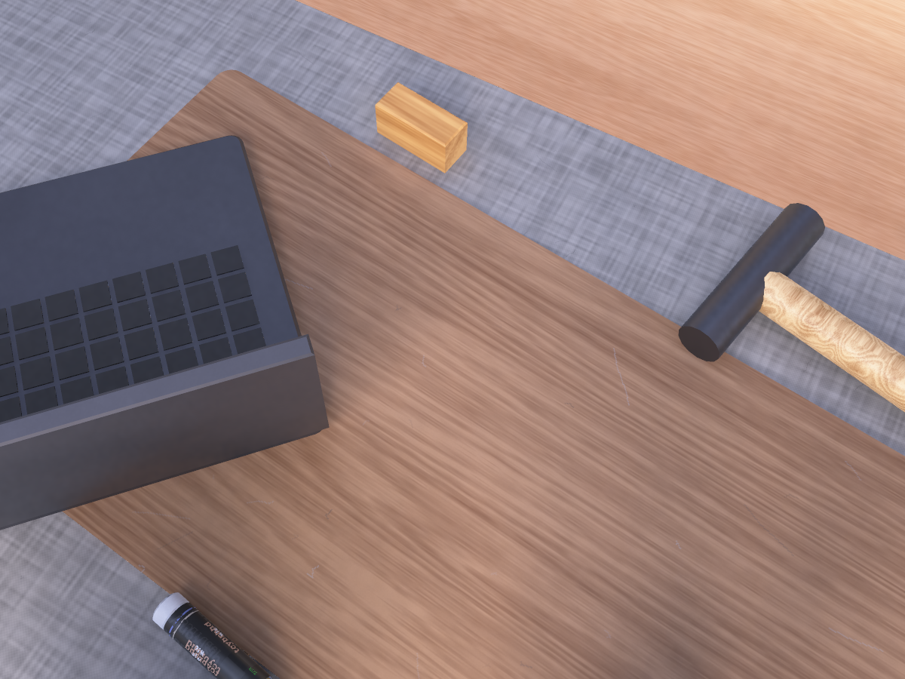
Estimate the block's real width, not how big it looks in the image. [cm] Around 3.3cm across.
Along whichever side is longest, how long is the block in cm? Somewhere around 6.1cm.
Where along the depth axis is the hammer, counting from the camera in cm? 54.5cm.
What is the depth value of the block in cm? Maybe 59.5cm.
